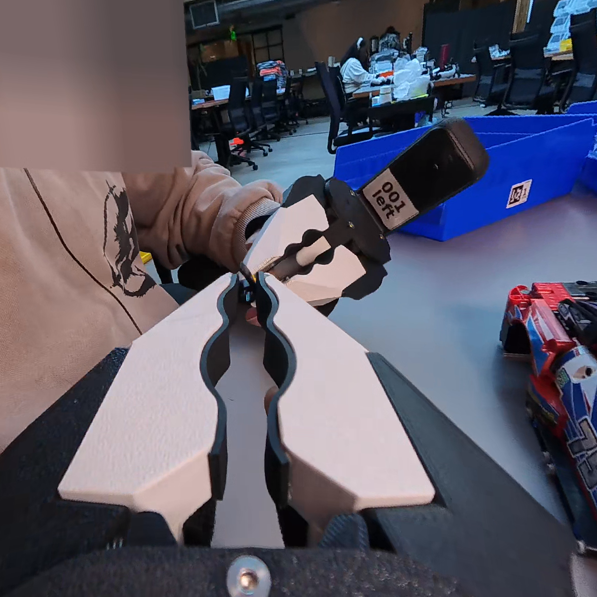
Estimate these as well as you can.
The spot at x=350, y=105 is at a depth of 294 centimeters.
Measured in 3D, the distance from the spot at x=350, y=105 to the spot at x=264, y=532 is 316 centimeters.
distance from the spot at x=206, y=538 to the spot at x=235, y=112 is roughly 500 centimeters
